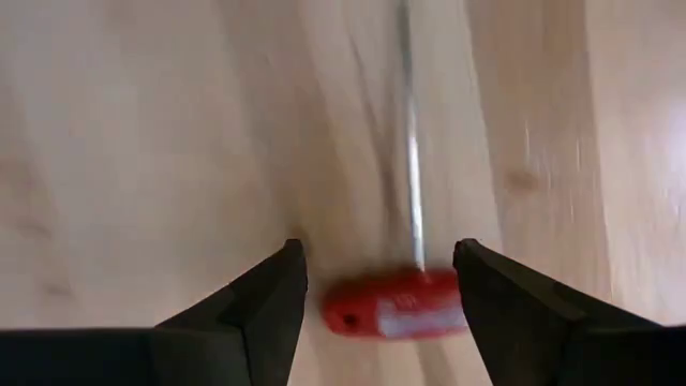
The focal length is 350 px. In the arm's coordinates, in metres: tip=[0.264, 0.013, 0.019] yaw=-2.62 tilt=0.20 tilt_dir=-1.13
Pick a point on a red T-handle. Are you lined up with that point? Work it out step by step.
Red T-handle: at (399, 306)
Going straight down, the gripper lands at: (374, 228)
Error right in the picture ≈ 0.008 m
Error up in the picture ≈ -0.026 m
Picture right, in the arm's axes = (cos(yaw), sin(yaw)) = (cos(-2.62), sin(-2.62)) = (-0.867, -0.498)
Picture up, in the arm's axes = (-sin(yaw), cos(yaw)) = (0.498, -0.867)
Move = error right * picture right + error up * picture up = 0.008 * (-0.867, -0.498) + (-0.026) * (0.498, -0.867) = (-0.020, 0.019) m
Goal = tip + move = (0.264, 0.013) + (-0.020, 0.019) = (0.244, 0.032) m
Distance to move = sqrt((-0.020)^2 + 0.019^2) = 0.028 m
Lined up (within 0.02 m)? 0.028 >= 0.02, so no
